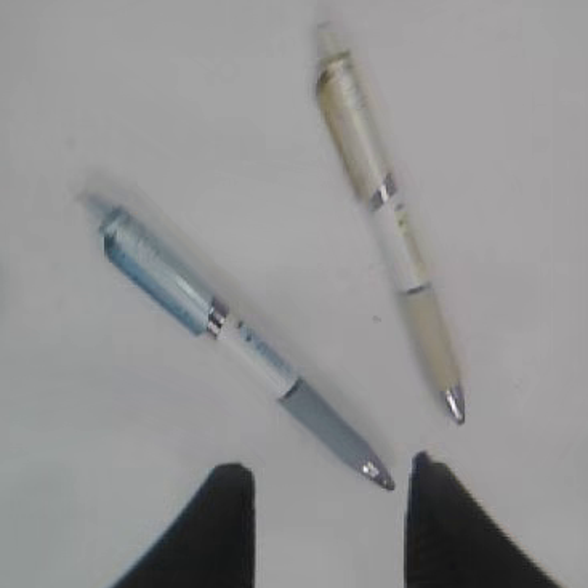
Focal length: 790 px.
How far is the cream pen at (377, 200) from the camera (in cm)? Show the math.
True size: about 14.6 cm
Edges: (317, 32), (457, 422)
Apparent size = sqrt((457 - 317)^2 + (422 - 32)^2) = 414 px
Depth = focal length * true size / apparent size = 790 * 14.6 / 414 = 27.9 cm
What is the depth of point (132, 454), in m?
0.273
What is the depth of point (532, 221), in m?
0.288
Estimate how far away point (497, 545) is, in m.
0.093
